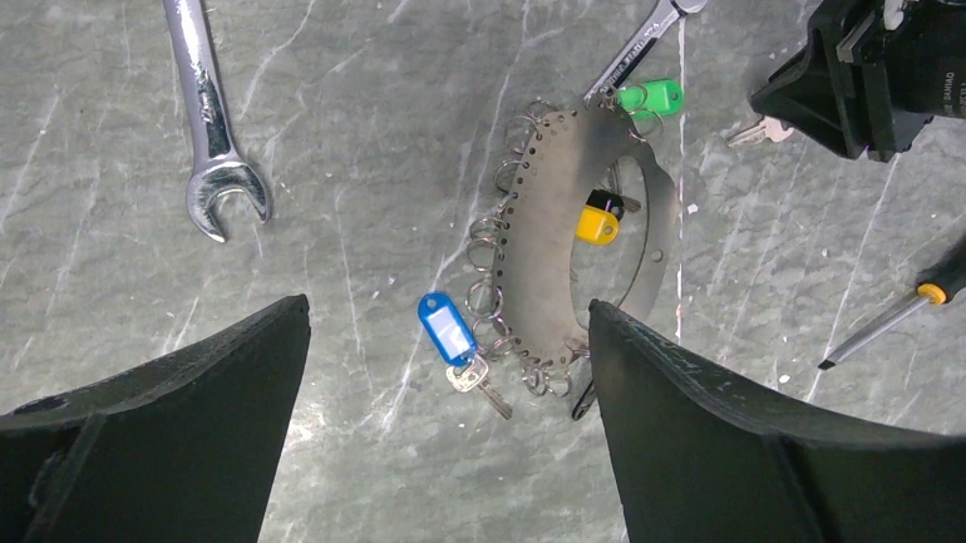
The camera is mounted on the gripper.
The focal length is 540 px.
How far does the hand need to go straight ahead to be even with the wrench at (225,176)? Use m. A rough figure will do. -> around 0.14 meters
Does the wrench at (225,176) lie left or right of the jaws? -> left
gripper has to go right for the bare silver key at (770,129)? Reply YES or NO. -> YES
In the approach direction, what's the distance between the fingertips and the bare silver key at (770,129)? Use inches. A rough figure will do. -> around 9 inches
